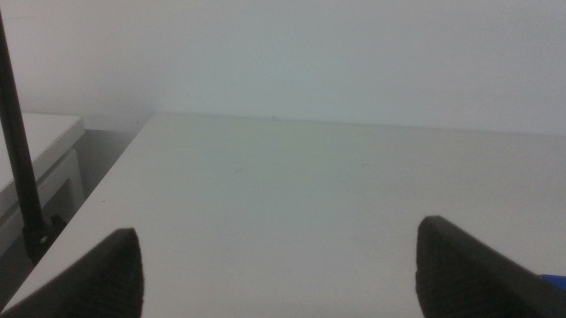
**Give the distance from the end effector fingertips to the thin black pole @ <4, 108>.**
About 402 mm

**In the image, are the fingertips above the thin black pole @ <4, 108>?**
No

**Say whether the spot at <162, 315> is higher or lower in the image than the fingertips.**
Lower

